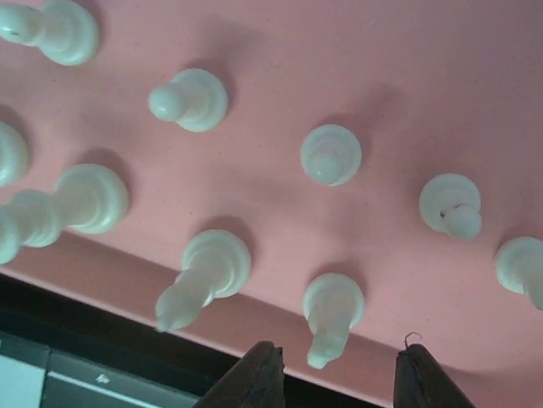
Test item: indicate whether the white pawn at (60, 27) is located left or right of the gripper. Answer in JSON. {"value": "left"}
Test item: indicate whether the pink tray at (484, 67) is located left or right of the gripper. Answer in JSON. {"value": "right"}
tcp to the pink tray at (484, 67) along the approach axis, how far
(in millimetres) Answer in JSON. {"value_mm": 44}
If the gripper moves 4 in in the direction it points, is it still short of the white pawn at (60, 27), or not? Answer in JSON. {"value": false}
